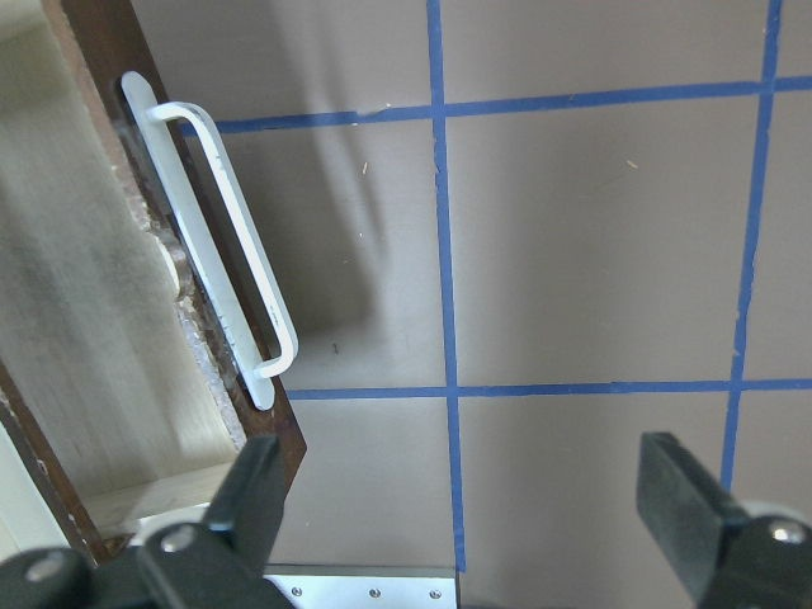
(1) I'm teleoperating. How do I nudge the gripper in its own frame to get to the white handle @ (150, 114)?
A: 15.7 centimeters right, then 10.4 centimeters up, then 17.7 centimeters forward
B: 15.7 centimeters right, then 10.4 centimeters down, then 17.7 centimeters forward
C: 15.7 centimeters left, then 10.4 centimeters up, then 17.7 centimeters forward
D: 15.7 centimeters left, then 10.4 centimeters down, then 17.7 centimeters forward
Solution: C
